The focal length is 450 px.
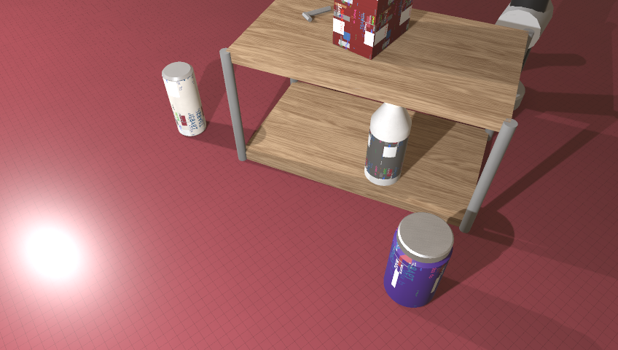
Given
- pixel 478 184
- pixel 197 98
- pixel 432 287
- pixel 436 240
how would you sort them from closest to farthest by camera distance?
pixel 436 240 → pixel 432 287 → pixel 478 184 → pixel 197 98

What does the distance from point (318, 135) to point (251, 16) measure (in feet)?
1.596

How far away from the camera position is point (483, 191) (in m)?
0.623

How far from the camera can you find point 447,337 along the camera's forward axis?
58.9cm

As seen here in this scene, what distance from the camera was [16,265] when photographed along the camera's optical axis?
0.665m

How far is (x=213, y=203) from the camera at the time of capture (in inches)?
29.13

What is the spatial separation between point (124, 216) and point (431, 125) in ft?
1.840

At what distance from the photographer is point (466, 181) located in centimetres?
74.5

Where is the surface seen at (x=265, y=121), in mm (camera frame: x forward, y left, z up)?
(847, 82, 101)

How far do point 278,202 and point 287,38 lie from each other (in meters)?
0.259

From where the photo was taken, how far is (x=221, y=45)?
1051 mm

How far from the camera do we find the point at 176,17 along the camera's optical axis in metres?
1.136

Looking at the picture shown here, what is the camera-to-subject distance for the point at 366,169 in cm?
74.0

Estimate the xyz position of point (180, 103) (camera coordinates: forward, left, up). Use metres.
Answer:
(0.782, 0.224, 0.125)

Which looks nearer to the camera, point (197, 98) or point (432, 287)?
point (432, 287)

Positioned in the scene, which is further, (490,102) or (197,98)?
(197,98)

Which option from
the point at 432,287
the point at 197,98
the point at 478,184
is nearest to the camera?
the point at 432,287

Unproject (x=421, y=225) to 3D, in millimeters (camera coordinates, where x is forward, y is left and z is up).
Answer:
(550, -137, -62)

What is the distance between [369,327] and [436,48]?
400mm

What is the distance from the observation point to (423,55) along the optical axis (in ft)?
2.084

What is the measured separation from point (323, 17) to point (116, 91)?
1.606 ft

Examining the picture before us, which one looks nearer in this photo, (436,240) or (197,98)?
(436,240)

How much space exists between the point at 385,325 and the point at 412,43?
39.9cm
